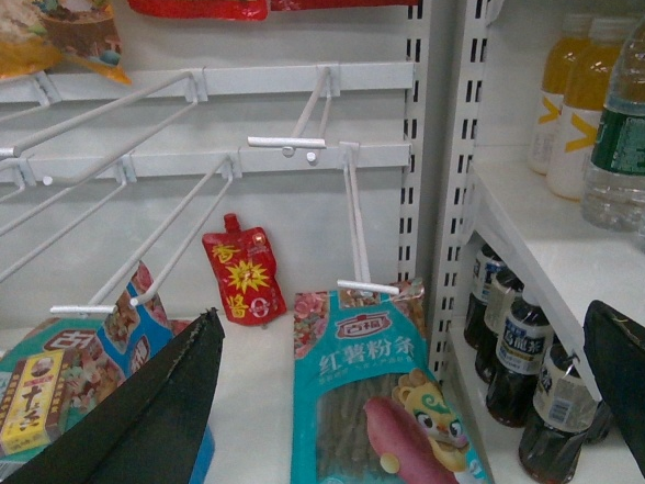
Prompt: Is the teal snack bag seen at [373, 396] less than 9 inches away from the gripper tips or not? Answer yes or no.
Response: No

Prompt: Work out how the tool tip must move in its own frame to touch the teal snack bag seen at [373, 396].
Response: Right: 0.4 inches / down: 13.6 inches / forward: 10.2 inches

